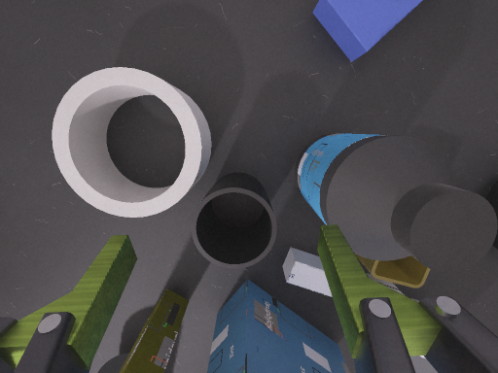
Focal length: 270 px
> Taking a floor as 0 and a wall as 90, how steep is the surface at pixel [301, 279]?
0 degrees
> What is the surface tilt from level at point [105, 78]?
0 degrees
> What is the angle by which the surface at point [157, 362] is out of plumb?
0 degrees
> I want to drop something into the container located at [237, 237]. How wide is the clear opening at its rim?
4.6 cm
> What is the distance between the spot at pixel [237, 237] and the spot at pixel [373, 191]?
12.0 cm
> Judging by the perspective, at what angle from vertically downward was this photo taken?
12 degrees
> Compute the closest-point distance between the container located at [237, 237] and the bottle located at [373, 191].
2.5 cm
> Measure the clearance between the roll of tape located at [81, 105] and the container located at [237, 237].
1.1 cm
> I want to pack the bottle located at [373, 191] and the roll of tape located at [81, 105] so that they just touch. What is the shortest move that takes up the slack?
7.1 cm
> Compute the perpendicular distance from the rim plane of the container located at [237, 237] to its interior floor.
6.2 cm
